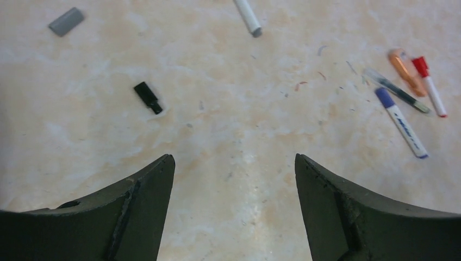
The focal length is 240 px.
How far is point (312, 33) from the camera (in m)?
0.321
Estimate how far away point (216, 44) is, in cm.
27.3
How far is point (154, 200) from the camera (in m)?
0.112
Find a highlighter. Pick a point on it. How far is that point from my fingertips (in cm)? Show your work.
Where the fingertips would meet: pixel (234, 161), depth ≈ 14.9 cm
Highlighter: pixel (399, 58), depth ≈ 34.9 cm
Ahead = object depth − fingertip depth = 34.9 − 14.9 = 20.0 cm
Right of the fingertips ≈ 24.8 cm
Down from the fingertips ≈ -12.8 cm
Straight-line distance = √(ahead² + right² + down²) = √(20.0² + 24.8² + (-12.8)²) = 34.3 cm
